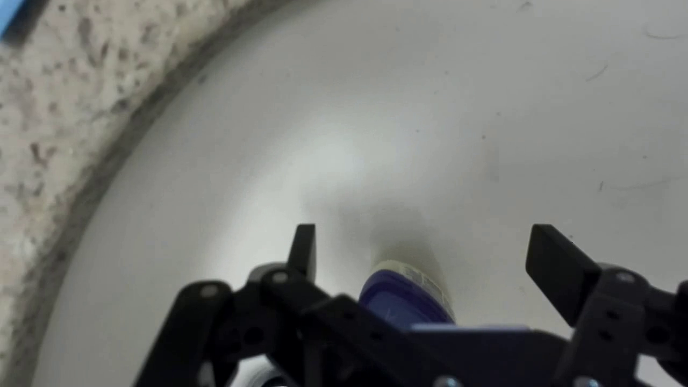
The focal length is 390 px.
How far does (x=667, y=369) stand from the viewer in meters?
0.116

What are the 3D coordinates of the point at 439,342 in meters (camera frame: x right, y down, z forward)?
(0.021, 0.034, 0.091)

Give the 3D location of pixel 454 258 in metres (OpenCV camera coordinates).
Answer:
(0.062, 0.037, 0.229)

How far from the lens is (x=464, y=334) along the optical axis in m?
0.095

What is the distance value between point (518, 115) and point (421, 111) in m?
0.048

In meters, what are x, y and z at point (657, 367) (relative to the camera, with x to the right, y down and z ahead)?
(0.169, 0.095, 0.216)

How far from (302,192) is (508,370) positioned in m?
0.162

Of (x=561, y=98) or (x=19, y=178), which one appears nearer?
(x=19, y=178)

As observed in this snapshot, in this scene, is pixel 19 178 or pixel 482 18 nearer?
pixel 19 178

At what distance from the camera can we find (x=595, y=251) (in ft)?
0.696

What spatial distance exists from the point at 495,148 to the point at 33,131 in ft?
0.634

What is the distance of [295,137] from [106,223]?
0.343 feet

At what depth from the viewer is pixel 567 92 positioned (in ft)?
0.608

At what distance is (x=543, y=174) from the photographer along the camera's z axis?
20.8 centimetres

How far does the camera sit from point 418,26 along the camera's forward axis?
0.541ft

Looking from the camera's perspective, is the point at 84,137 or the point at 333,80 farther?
the point at 333,80

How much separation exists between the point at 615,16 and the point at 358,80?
0.107 meters

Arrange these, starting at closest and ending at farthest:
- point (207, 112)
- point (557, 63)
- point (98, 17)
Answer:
point (98, 17) < point (207, 112) < point (557, 63)

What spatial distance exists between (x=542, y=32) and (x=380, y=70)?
0.070 meters

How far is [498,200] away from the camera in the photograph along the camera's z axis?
0.216 meters

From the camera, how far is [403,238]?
0.231 m

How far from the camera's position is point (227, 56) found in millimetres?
128

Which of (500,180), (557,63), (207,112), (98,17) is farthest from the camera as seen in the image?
(500,180)
